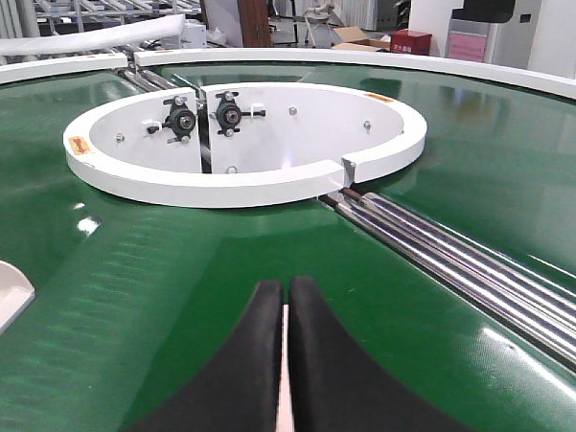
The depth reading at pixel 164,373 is 15 inches.
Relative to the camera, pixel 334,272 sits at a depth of 20 inches.
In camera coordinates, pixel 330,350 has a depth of 3 inches.
